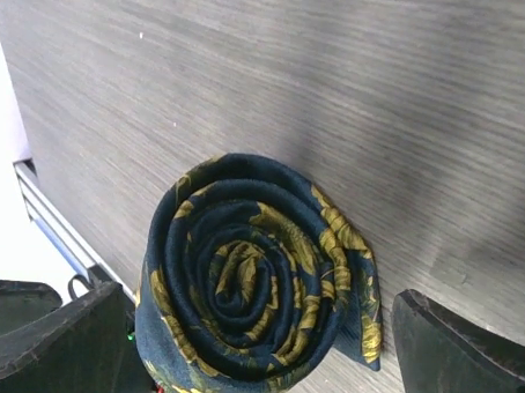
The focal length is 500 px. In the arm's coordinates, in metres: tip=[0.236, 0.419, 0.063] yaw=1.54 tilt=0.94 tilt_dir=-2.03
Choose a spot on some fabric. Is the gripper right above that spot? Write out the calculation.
Fabric: at (258, 290)
Spot straight below the gripper: (358, 250)
Error right in the picture ≈ -0.020 m
Error up in the picture ≈ -0.014 m
Picture right, in the arm's axes = (cos(yaw), sin(yaw)) = (cos(1.54), sin(1.54)) = (0.031, 1.000)
Picture up, in the arm's axes = (-sin(yaw), cos(yaw)) = (-1.000, 0.031)
Move = error right × picture right + error up × picture up = -0.020 × (0.031, 1.000) + (-0.014) × (-1.000, 0.031) = (0.013, -0.020) m
New position = tip + move = (0.236, 0.419) + (0.013, -0.020) = (0.249, 0.399) m
Distance to move = √(0.013² + (-0.020)²) = 0.024 m
Lined up (within 0.02 m)? 0.024 ≥ 0.02, so no
